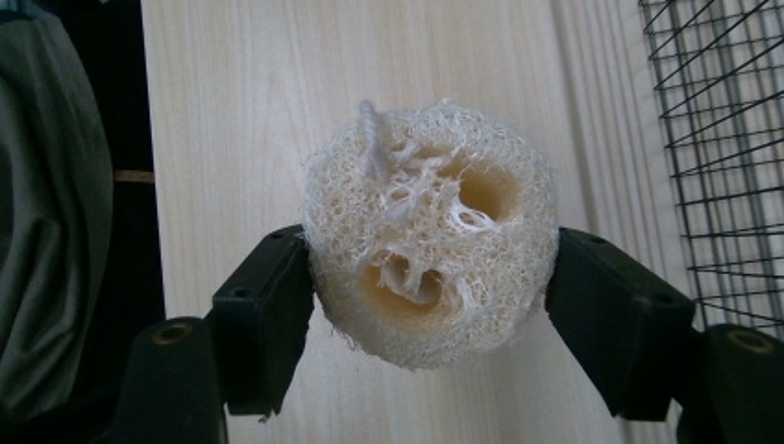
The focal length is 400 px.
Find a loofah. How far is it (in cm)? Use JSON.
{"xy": [431, 228], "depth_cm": 7.4}
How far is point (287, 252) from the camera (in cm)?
8.2
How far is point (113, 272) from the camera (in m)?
0.300
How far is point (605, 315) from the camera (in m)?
0.072
